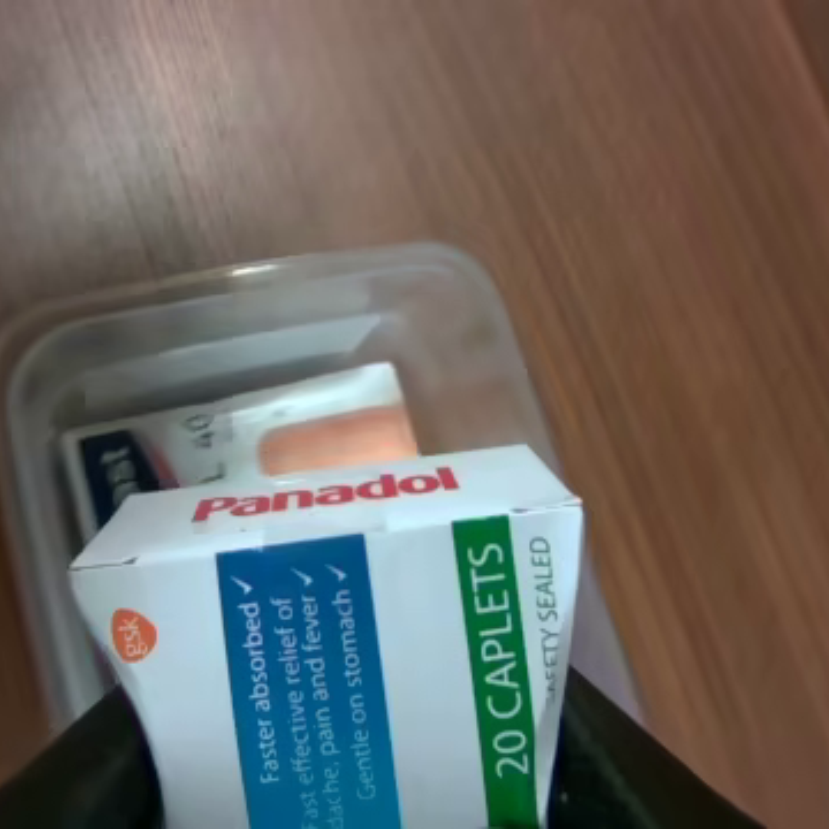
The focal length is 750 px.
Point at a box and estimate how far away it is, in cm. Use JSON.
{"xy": [330, 609], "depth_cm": 7.3}
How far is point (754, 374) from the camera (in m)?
0.372
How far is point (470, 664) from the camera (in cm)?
7.3
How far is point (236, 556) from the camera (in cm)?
7.2
